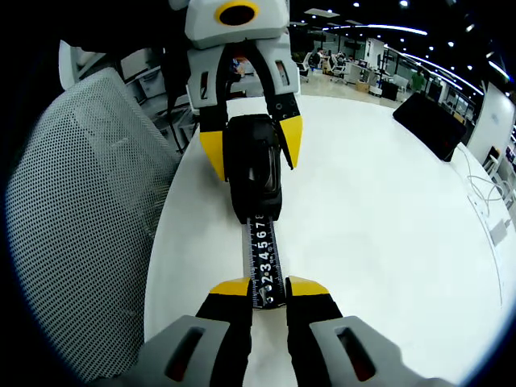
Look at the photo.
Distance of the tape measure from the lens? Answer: 0.126 m
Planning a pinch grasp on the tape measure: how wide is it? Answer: 0.022 m
